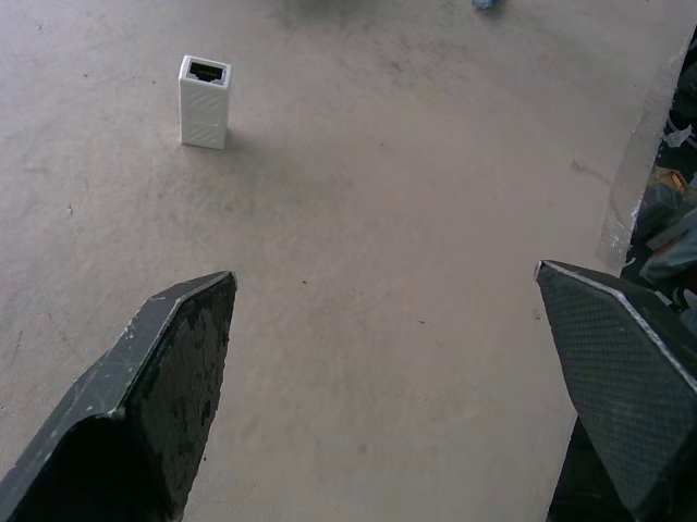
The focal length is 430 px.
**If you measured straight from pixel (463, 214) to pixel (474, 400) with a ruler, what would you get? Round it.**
0.10 metres

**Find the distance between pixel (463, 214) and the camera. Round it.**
0.22 metres

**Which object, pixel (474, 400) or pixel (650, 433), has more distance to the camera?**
pixel (474, 400)

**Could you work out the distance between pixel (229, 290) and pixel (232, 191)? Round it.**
0.11 metres

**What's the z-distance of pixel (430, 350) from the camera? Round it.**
0.18 metres

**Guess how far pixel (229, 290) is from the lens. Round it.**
0.10 metres

